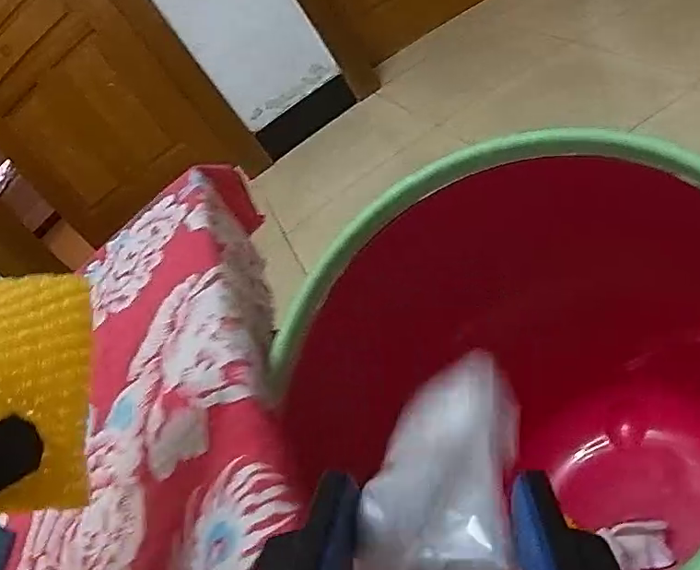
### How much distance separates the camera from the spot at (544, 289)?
The depth is 31.5 cm.

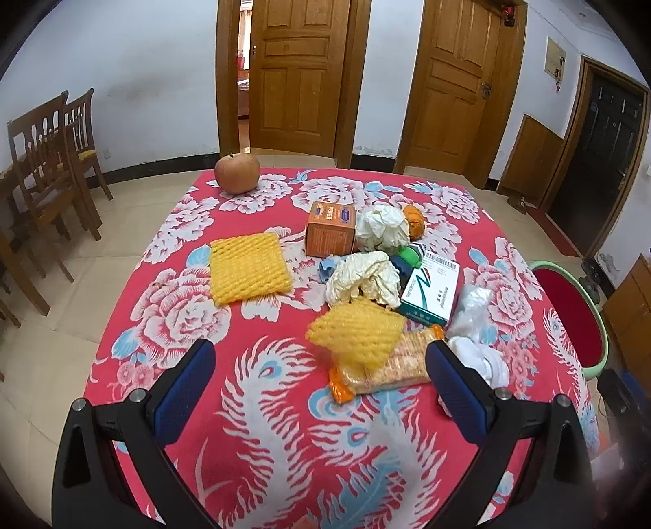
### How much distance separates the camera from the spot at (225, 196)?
The depth is 35.6 cm.

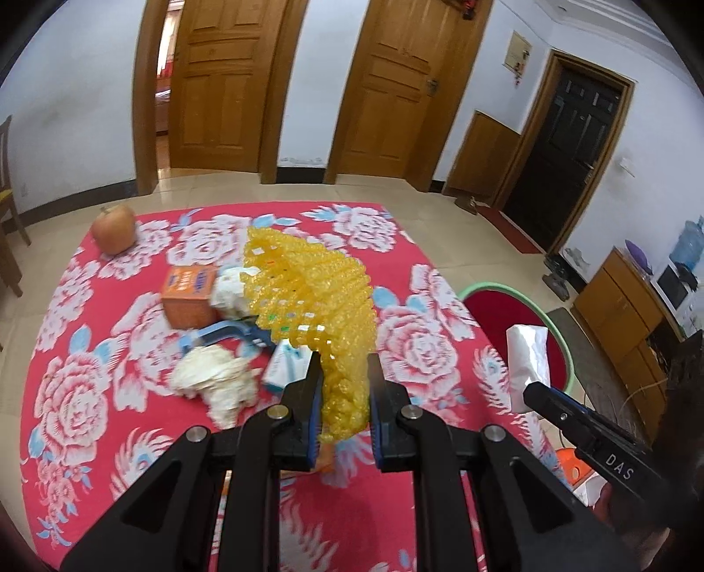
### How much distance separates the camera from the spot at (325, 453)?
The depth is 16.6 cm.

